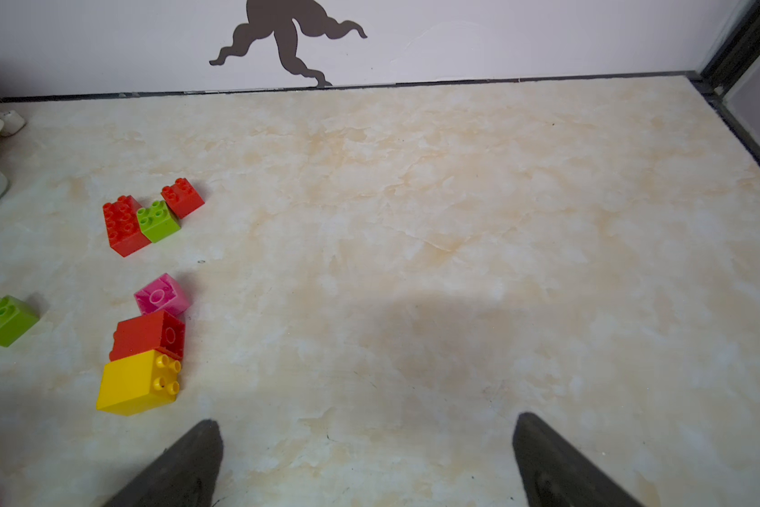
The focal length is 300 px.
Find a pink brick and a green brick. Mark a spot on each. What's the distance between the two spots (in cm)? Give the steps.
Pink brick: at (163, 295), depth: about 27.5 cm
Green brick: at (157, 221), depth: about 32.7 cm
Gap across the image: about 8.0 cm
Depth gap = 32.7 - 27.5 = 5.2 cm
Distance = sqrt(gap across the image^2 + depth gap^2) = sqrt(8.0^2 + 5.2^2) = 9.5 cm
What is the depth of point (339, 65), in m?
0.479
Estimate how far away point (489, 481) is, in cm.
20.4
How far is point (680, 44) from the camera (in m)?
0.421
